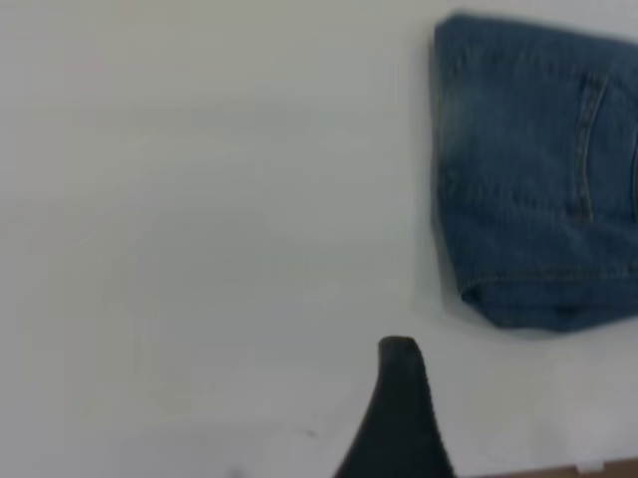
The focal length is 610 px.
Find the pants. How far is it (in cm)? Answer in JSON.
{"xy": [538, 179], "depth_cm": 44.7}
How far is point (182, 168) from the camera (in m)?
0.438
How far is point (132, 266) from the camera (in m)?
0.409
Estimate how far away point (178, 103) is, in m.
0.454
